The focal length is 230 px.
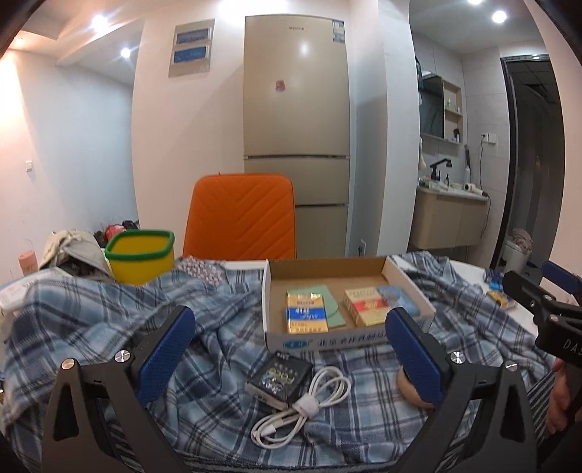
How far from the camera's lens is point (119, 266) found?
316 mm

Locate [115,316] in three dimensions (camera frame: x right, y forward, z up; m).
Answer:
(-0.163, 0.157, -0.073)

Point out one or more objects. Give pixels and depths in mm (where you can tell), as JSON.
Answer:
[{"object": "coiled white cable", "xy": [308, 402]}, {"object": "orange chair", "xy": [239, 216], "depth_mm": 689}, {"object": "dark small box", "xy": [280, 376], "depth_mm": 198}, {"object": "cardboard tray", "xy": [401, 273], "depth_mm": 368}, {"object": "blue plaid shirt", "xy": [103, 321], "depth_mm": 135}]

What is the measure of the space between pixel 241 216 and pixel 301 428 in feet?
1.984

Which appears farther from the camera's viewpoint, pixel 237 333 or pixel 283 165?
pixel 283 165

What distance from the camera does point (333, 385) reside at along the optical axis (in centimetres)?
20.3

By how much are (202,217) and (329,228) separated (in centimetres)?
67.1

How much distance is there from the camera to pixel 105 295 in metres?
0.164

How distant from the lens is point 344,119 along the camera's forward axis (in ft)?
3.235

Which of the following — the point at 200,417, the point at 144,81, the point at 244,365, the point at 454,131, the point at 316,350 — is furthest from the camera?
the point at 454,131

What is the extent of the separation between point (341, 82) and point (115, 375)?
48.04 inches

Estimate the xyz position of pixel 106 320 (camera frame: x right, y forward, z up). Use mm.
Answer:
(-160, 139, -71)

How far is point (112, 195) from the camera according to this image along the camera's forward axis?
241.4 cm

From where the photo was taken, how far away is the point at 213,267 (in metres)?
0.445

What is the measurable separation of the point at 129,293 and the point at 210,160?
1.400 meters

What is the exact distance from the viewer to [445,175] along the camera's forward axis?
1.619m

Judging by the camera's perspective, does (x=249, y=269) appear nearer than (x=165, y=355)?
No

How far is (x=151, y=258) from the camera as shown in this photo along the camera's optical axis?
334 mm
